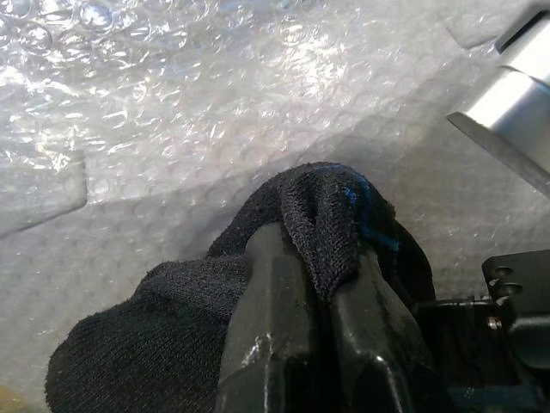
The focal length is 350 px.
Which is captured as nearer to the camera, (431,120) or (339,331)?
(339,331)

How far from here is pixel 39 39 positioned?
0.321 ft

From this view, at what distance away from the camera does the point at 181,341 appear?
0.295 feet

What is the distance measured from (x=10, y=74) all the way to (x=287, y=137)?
8.4cm

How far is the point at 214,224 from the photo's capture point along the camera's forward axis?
0.419 ft

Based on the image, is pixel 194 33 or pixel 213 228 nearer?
pixel 194 33

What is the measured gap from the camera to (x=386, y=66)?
118 mm

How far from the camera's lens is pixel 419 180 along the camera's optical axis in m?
0.139

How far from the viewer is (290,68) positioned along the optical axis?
0.112 metres

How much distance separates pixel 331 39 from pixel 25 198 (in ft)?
0.370

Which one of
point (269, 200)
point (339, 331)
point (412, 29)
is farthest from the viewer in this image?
point (412, 29)

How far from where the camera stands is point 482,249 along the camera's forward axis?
0.170 meters

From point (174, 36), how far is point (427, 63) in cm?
8.4

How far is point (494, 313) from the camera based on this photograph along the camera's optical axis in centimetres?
9.4

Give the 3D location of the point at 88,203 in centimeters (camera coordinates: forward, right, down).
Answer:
(11.8, -6.5, -0.1)

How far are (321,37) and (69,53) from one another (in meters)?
0.076

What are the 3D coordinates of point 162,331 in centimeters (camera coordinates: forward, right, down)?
(9.2, -3.0, 3.3)

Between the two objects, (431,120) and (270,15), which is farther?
(431,120)

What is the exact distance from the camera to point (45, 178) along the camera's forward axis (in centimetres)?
11.2

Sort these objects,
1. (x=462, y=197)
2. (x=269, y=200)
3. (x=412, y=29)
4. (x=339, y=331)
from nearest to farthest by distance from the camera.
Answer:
(x=339, y=331) → (x=269, y=200) → (x=412, y=29) → (x=462, y=197)

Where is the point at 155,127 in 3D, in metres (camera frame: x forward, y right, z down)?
(0.110, -0.039, -0.025)

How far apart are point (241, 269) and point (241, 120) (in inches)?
2.04

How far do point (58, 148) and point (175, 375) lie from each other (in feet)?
0.256
